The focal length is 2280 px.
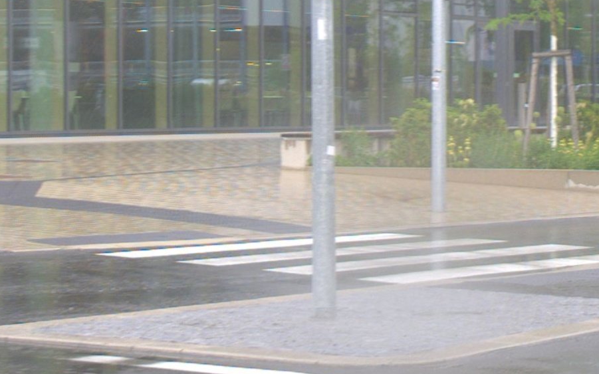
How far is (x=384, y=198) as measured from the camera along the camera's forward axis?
26.7 m

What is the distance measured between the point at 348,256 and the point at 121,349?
691 cm

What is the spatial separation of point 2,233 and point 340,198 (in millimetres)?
6156

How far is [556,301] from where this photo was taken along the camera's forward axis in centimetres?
1596

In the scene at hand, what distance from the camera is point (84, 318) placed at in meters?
14.6

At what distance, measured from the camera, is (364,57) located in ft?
165

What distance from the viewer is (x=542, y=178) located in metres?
29.9

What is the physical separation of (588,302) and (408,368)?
3.86 metres

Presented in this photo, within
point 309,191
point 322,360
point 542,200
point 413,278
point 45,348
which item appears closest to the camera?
point 322,360

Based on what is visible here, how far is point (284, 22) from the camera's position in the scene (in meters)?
47.4

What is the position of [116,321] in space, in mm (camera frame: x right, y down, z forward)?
(-1165, 853, 14490)

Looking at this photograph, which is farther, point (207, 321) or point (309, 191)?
point (309, 191)

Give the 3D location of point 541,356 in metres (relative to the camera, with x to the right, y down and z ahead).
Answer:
(1.40, 0.97, 13.26)

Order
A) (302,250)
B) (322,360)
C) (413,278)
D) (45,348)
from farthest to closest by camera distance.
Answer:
1. (302,250)
2. (413,278)
3. (45,348)
4. (322,360)

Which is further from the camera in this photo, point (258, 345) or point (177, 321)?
point (177, 321)

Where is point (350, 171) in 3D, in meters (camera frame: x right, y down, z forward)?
(0.70, -0.21, 31.38)

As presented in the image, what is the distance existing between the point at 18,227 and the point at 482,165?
34.3ft

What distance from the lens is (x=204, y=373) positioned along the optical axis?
477 inches

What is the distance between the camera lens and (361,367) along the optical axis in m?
12.3

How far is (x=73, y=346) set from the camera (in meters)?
13.4

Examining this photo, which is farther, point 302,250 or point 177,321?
point 302,250

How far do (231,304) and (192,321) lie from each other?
0.60m

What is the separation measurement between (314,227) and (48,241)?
341 centimetres
